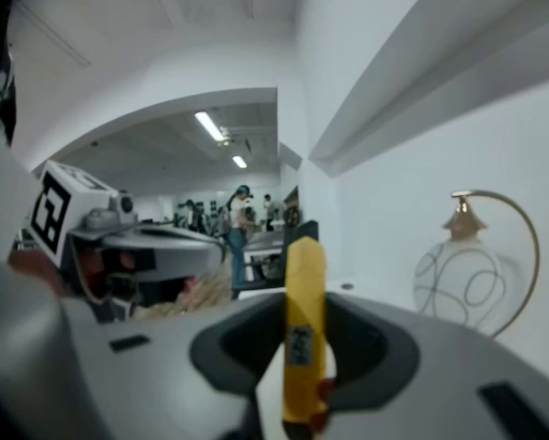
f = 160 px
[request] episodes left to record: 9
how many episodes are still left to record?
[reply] 9 episodes
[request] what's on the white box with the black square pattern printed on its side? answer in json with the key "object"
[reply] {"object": "fiducial marker"}
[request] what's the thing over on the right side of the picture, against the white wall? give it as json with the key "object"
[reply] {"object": "lamp"}
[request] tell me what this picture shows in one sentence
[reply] a wide-angle view from a gripper holding something yellow over a pale surface in a white room, with people standing in a lit workspace in the background.
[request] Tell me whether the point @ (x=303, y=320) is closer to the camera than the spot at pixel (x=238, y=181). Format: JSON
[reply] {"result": true}
